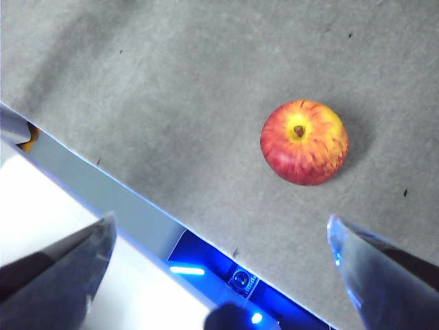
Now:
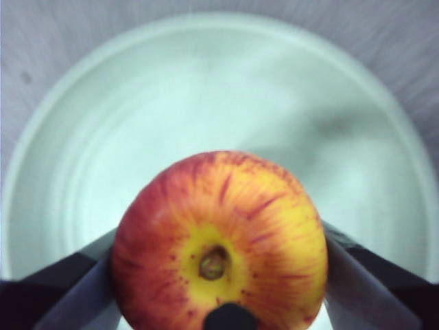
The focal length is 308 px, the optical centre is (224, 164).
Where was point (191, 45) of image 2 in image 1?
[181, 13]
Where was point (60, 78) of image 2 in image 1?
[133, 48]
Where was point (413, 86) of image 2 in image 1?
out of view
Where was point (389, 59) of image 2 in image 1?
out of view
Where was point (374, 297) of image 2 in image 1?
on the gripper
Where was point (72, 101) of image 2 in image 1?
[139, 53]
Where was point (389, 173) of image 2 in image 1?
[271, 22]
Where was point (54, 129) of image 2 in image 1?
[134, 66]
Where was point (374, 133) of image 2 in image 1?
[261, 10]
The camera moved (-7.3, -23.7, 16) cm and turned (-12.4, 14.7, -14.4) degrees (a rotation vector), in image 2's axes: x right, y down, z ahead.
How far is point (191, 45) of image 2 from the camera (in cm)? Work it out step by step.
Match in image 1: (181, 13)
Lens distortion: small
Without the rotation = (181, 13) rotated by (12.4, -14.7, 14.4) degrees = (141, -113)
Disparity in y = -113 − 45 = -158 px
Pixels from centre = -113 − 164 = -277 px
Depth = (focal length × move down − pixels from centre × move ahead) ÷ disparity = (308 × (-23.7) − (-277) × 16) ÷ (-158) = (-7299.6 − (-4432)) ÷ (-158) = -2867.6 ÷ (-158) = 18.1 cm
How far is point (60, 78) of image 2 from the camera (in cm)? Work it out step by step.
Match in image 1: (133, 48)
Lens distortion: small
Without the rotation = (133, 48) rotated by (12.4, -14.7, 14.4) degrees = (70, -92)
Disparity in y = -92 − 78 = -170 px
Pixels from centre = -92 − 164 = -256 px
Depth = (focal length × move down − pixels from centre × move ahead) ÷ disparity = (308 × (-23.7) − (-256) × 16) ÷ (-170) = (-7299.6 − (-4096)) ÷ (-170) = -3203.6 ÷ (-170) = 18.8 cm
